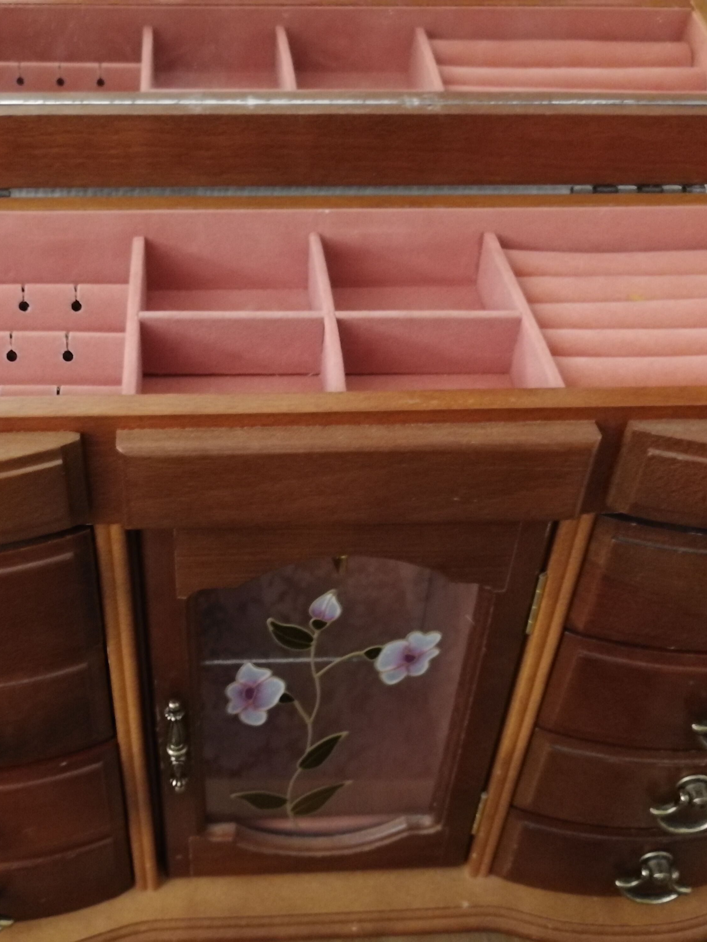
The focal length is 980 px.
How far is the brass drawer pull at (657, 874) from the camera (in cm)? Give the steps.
Edge pixels: (616, 887), (672, 855)
True size ~ 2.3 cm
Size in pixels = sqrt((672 - 616)**2 + (887 - 855)**2) = 64 px
Distance = focal length * true size / size in pixels = 980 * 2.3 / 64 = 35.2 cm
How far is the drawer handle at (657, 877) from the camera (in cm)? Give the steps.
Edge pixels: (617, 887), (672, 855)
True size ~ 2.3 cm
Size in pixels = sqrt((672 - 617)**2 + (887 - 855)**2) = 64 px
Distance = focal length * true size / size in pixels = 980 * 2.3 / 64 = 35.2 cm
